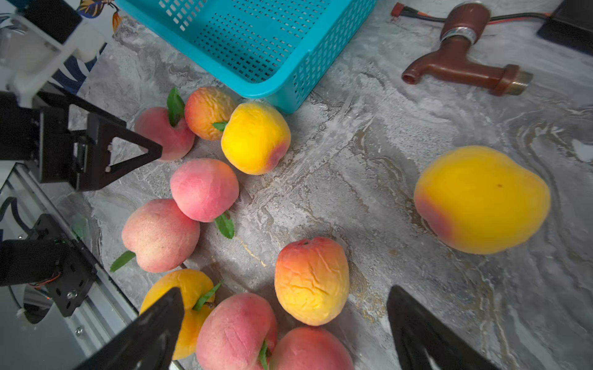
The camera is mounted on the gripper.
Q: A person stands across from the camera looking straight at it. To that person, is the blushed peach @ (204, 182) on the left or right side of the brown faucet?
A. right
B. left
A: A
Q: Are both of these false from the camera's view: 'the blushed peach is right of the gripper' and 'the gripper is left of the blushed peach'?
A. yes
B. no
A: A
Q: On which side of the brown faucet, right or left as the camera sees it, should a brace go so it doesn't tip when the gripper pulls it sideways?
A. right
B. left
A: B
